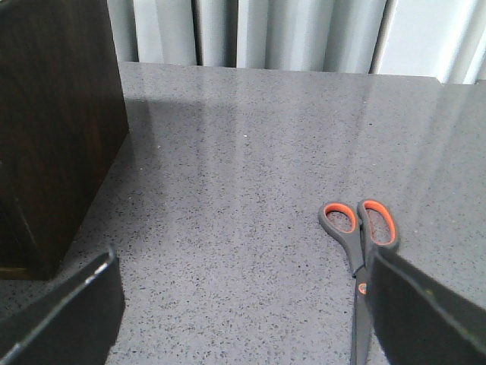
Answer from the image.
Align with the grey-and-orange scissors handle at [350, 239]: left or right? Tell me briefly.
For the grey-and-orange scissors handle at [350, 239], it's right.
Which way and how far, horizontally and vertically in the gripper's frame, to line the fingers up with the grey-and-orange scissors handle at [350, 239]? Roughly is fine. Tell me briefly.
It's 103 millimetres to the right and 114 millimetres down.
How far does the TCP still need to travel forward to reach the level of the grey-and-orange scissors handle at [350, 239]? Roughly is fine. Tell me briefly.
About 215 millimetres.
